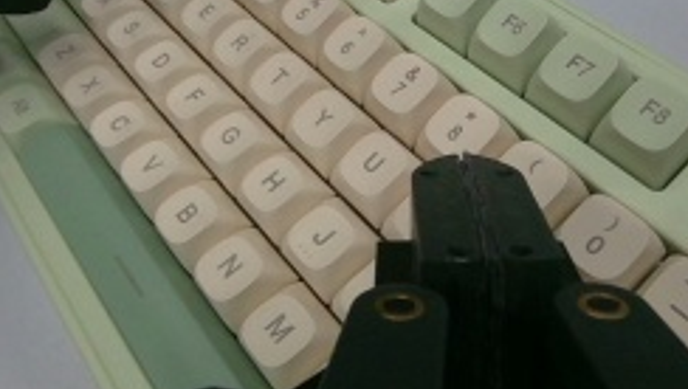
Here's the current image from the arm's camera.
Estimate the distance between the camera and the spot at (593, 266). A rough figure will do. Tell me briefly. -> About 11 centimeters.
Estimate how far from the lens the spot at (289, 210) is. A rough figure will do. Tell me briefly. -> Close to 14 centimeters.
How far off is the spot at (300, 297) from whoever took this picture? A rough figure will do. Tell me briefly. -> Around 13 centimeters.
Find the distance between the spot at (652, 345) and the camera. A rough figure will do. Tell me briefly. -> Roughly 6 centimeters from the viewpoint.
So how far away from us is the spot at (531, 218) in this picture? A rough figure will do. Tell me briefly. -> It's about 8 centimeters away.
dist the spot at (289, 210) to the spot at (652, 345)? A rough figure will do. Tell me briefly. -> That's roughly 9 centimeters.
